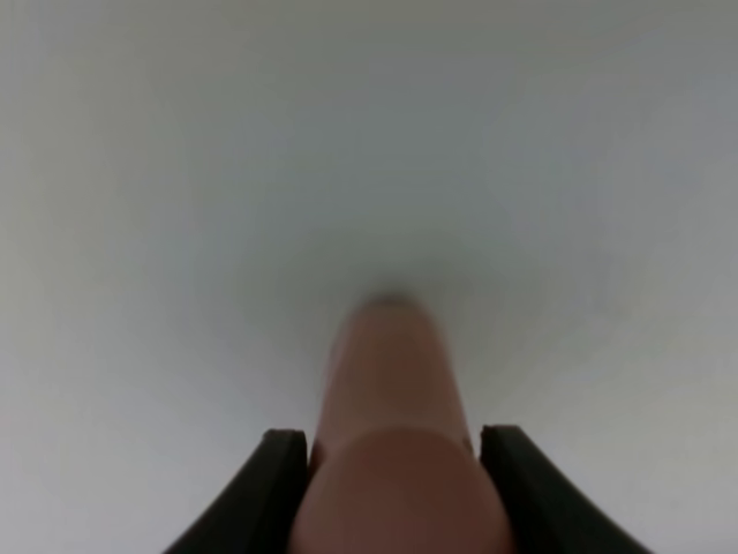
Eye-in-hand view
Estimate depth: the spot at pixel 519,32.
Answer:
15.5 cm
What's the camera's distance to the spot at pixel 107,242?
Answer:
16.1 cm
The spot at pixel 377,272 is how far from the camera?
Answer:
16.5 cm
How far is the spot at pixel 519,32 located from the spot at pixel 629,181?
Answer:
4.2 cm
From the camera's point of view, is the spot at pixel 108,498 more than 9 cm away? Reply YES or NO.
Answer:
YES
